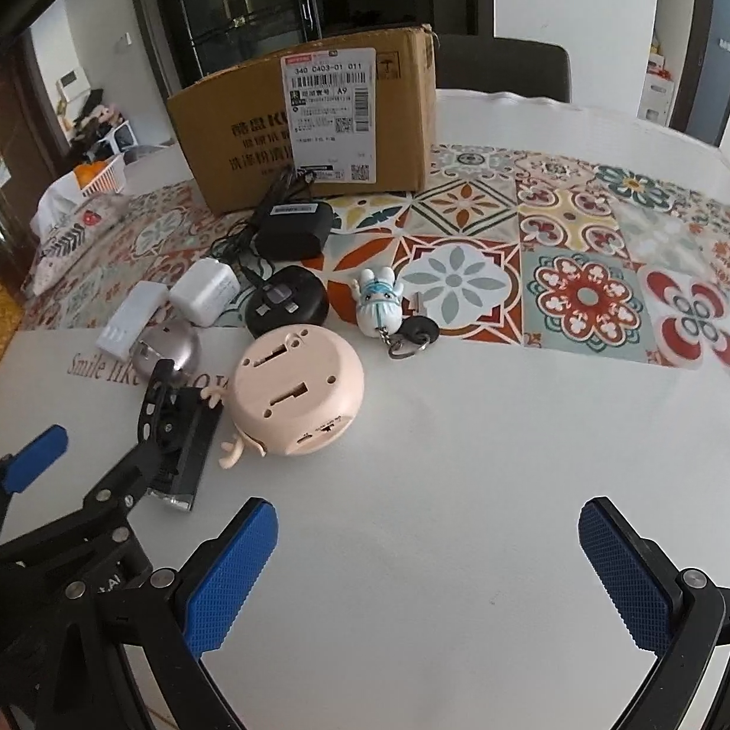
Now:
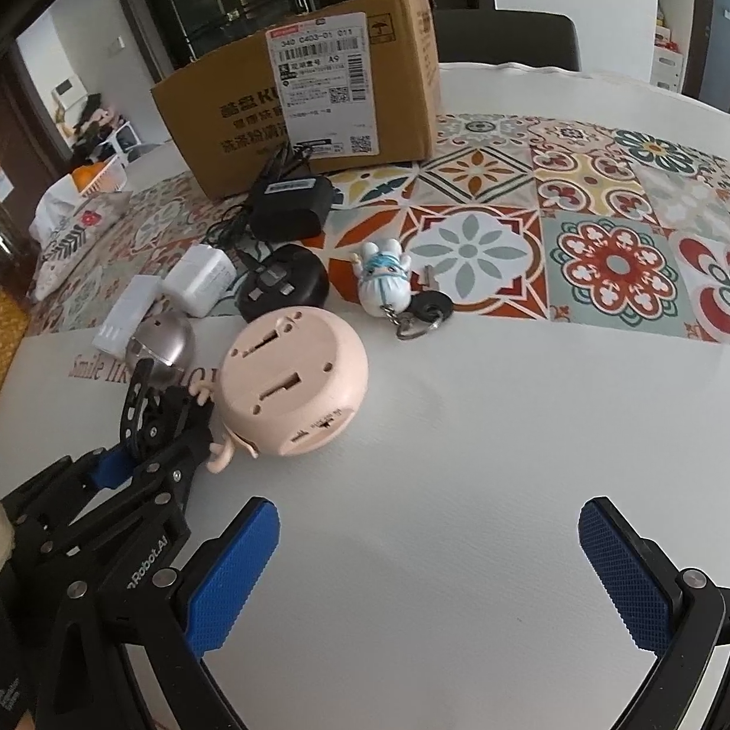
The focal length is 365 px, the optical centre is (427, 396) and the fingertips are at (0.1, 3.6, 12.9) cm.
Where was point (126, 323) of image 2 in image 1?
[131, 326]
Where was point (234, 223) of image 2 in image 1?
[239, 239]
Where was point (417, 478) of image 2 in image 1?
[406, 479]
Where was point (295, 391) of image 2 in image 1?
[303, 398]
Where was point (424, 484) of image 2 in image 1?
[412, 485]
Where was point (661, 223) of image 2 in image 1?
[632, 258]
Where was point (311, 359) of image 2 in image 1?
[317, 371]
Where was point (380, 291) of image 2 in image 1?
[377, 314]
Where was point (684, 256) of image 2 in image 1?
[650, 289]
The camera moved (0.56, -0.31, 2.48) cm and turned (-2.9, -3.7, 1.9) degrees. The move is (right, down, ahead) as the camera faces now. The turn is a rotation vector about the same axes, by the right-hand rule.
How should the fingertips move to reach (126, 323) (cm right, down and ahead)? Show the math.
Same point in image 1: (131, 326)
Lens distortion: too large to triangulate
Depth by eye: about 20.8 cm
Right of the camera: about -23.5 cm
Down from the camera: about -5.7 cm
Offset = (right, down, depth) - fingertips = (-23.5, -5.7, 20.8) - (0.1, 3.6, 12.9) = (-23.6, -9.3, 7.9) cm
Between the fingers? no
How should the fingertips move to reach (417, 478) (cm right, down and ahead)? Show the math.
Same point in image 1: (406, 479)
Lens distortion: small
Corrected for the turn = (406, 479) rotated by (2.9, 3.7, -1.9) degrees = (432, 460)
Parallax in y = 460 - 478 = -18 px
Pixels from centre = 460 - 396 = 64 px
Depth = (focal length * move down - pixels from centre * move ahead) / parallax = (365 * (-0.31) - 64 * 2.48) / (-18) = (-113.15 - 158.72) / (-18) = -271.87 / (-18) = 15.1 cm
Right of the camera = (x - centre x) * depth / focal length = (417 - 427) * 15.1 / 365 = -0.4 cm
Down from the camera = (y - centre y) * depth / focal length = (478 - 396) * 15.1 / 365 = 3.4 cm
Offset = (right, down, depth) - fingertips = (-0.4, 3.4, 15.1) - (0.1, 3.6, 12.9) = (-0.5, -0.2, 2.2) cm
Between the fingers? no
